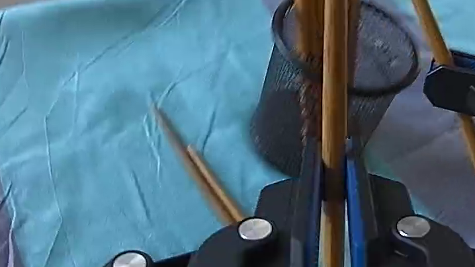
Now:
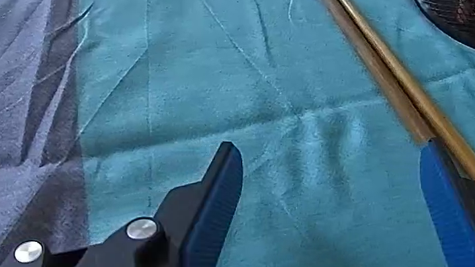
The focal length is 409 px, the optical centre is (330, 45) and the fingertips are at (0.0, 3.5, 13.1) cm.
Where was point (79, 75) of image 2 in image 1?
[20, 247]
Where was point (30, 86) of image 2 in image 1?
out of view
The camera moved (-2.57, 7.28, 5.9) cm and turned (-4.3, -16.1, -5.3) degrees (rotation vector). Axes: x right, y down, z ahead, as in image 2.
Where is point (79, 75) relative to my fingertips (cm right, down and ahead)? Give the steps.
In image 1: (20, 247)
Lens distortion: too large to triangulate
Estimated depth: about 14.8 cm
Right of the camera: about -10.5 cm
Down from the camera: about 1.2 cm
Offset = (right, down, depth) - fingertips = (-10.5, 1.2, 14.8) - (0.0, 3.5, 13.1) = (-10.5, -2.3, 1.7) cm
If I closed now, would that point be between the fingertips? no
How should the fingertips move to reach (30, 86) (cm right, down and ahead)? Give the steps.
In image 1: out of view, so can't triangulate
Estimated depth: about 13.8 cm
Right of the camera: about -12.7 cm
Down from the camera: about 1.7 cm
Offset = (right, down, depth) - fingertips = (-12.7, 1.7, 13.8) - (0.0, 3.5, 13.1) = (-12.7, -1.8, 0.7) cm
If I closed now, would that point be between the fingertips? no
